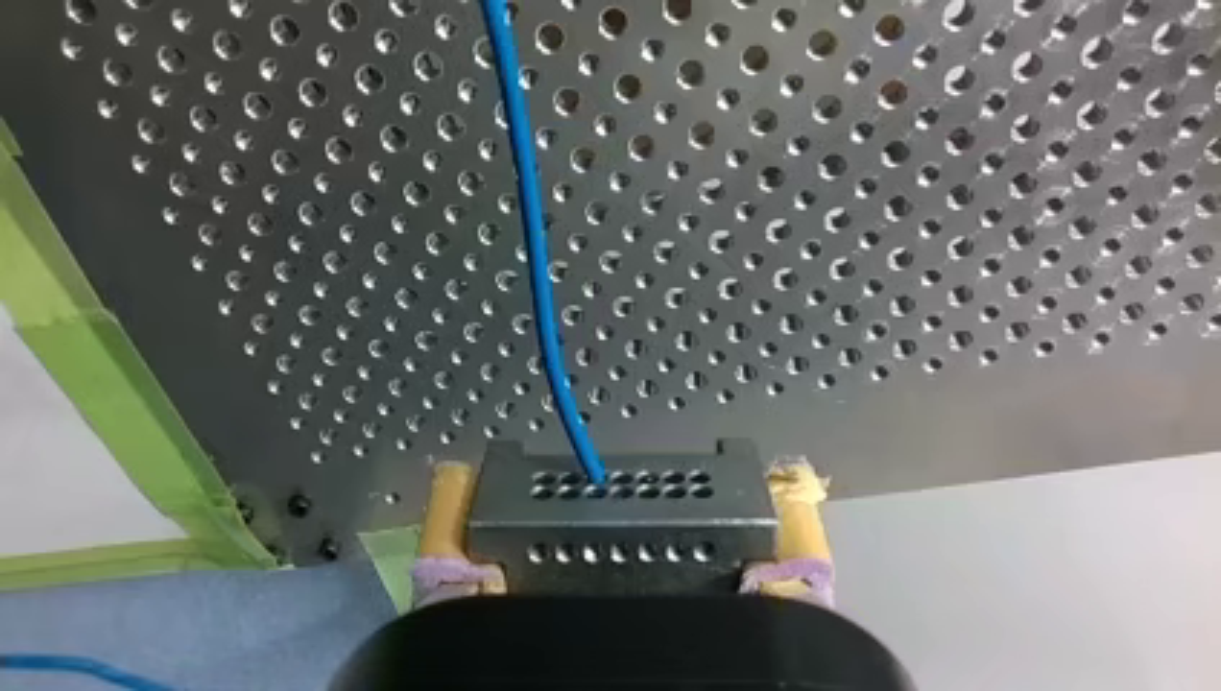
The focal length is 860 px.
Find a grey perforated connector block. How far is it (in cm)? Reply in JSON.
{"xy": [649, 534], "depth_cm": 9.7}
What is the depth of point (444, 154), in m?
0.290
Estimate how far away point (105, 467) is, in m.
0.392
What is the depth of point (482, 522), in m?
0.097
